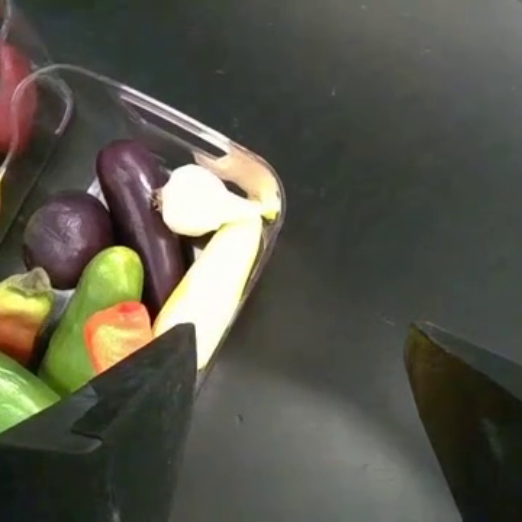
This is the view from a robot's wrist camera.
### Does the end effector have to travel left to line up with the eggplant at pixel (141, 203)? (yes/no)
yes

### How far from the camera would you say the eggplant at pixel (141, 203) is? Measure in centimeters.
31.4 cm

